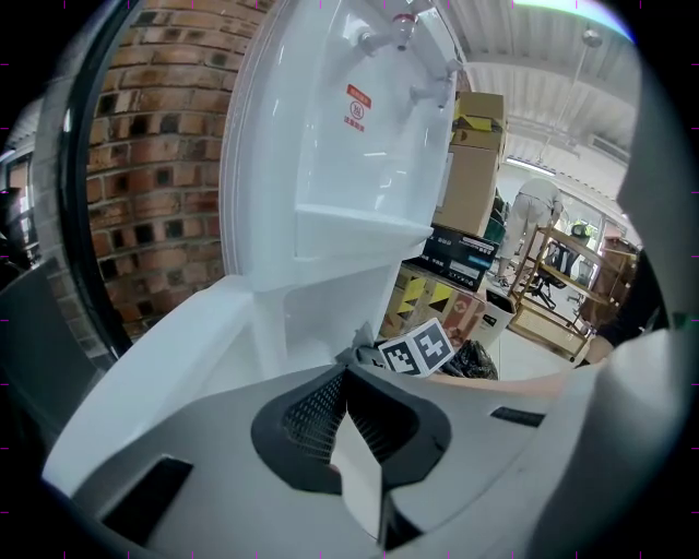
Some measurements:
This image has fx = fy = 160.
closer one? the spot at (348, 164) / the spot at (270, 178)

the spot at (270, 178)

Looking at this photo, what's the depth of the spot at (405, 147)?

around 20.0 cm

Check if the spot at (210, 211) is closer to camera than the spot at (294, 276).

nope

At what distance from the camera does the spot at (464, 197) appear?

around 34.5 cm

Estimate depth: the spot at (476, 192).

around 32.3 cm

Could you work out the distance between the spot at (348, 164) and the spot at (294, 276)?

around 12.7 cm

